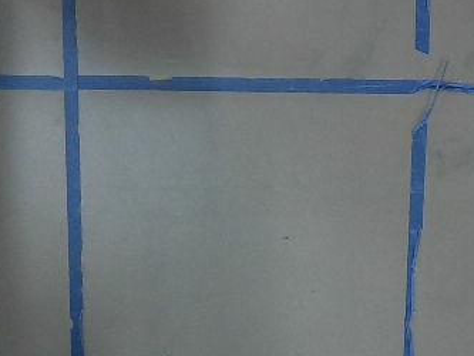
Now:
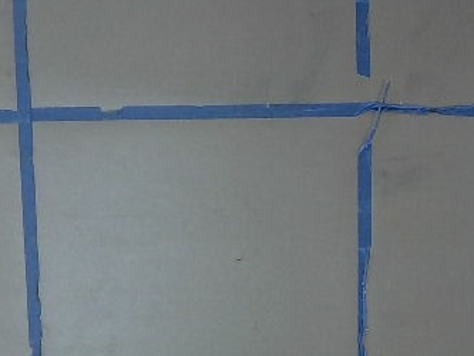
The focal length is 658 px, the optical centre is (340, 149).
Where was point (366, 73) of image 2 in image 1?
[424, 49]
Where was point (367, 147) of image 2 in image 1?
[423, 126]
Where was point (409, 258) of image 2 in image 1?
[460, 242]
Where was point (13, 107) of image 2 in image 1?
[59, 74]
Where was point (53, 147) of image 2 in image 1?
[99, 116]
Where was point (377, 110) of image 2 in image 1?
[435, 88]
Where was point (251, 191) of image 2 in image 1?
[301, 168]
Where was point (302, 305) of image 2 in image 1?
[349, 286]
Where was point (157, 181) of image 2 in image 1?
[205, 155]
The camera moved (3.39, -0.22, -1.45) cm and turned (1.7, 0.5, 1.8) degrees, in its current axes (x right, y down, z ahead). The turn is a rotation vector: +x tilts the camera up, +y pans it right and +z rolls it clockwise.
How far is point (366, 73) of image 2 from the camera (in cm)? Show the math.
Same point in image 1: (424, 49)
Lens distortion: small
With the camera's turn undone = (424, 49) rotated by (-1.7, -0.5, -1.8) degrees = (415, 67)
Shift in x = 415 - 366 = 49 px
Pixels from centre = 415 - 340 = 75 px
Depth = (focal length * move right - pixels from centre * move ahead) / shift = (658 * 3.39 - 75 * (-1.45)) / 49 = (2230.62 - (-108.75)) / 49 = 2339.37 / 49 = 47.7 cm
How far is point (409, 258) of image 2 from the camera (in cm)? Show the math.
Same point in image 1: (460, 242)
Lens distortion: small
With the camera's turn undone = (460, 242) rotated by (-1.7, -0.5, -1.8) degrees = (458, 258)
Shift in x = 458 - 409 = 49 px
Pixels from centre = 458 - 340 = 118 px
Depth = (focal length * move right - pixels from centre * move ahead) / shift = (658 * 3.39 - 118 * (-1.45)) / 49 = (2230.62 - (-171.1)) / 49 = 2401.72 / 49 = 49.0 cm
